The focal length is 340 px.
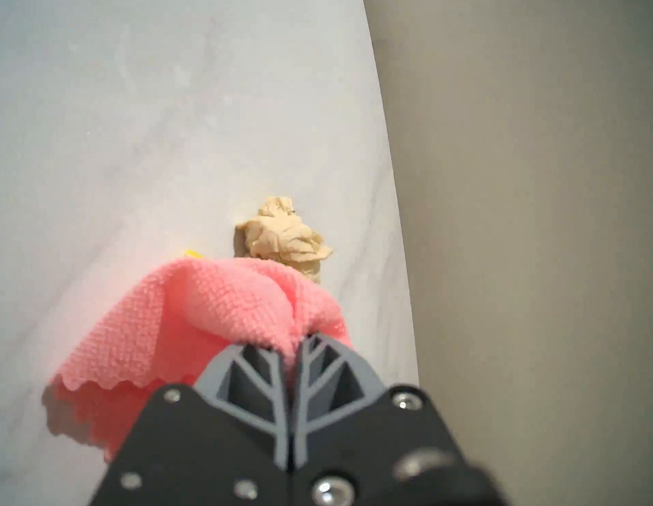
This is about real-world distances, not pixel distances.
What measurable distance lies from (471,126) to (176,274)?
2.941 feet

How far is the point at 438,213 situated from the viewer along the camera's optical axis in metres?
0.890

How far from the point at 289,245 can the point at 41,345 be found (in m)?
0.128

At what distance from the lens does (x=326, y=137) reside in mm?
375

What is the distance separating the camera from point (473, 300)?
0.889 m

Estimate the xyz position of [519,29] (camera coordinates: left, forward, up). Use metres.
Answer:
(-0.496, 0.743, 0.554)

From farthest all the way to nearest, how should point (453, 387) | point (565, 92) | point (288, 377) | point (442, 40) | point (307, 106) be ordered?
1. point (453, 387)
2. point (442, 40)
3. point (565, 92)
4. point (307, 106)
5. point (288, 377)

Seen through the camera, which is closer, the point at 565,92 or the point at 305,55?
the point at 305,55

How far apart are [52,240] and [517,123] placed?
3.106ft

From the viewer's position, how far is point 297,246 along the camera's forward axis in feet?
0.641

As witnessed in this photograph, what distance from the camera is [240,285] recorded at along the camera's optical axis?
0.360ft

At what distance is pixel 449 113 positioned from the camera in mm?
844

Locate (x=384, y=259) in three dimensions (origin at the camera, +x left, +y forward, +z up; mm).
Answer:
(-100, 576, -12)

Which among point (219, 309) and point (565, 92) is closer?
point (219, 309)

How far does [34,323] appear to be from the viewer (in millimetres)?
92

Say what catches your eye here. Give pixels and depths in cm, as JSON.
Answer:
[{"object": "small crumpled beige paper wad", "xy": [281, 240], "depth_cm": 19.0}]

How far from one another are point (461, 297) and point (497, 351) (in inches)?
6.87

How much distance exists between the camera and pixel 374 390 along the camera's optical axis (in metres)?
0.082
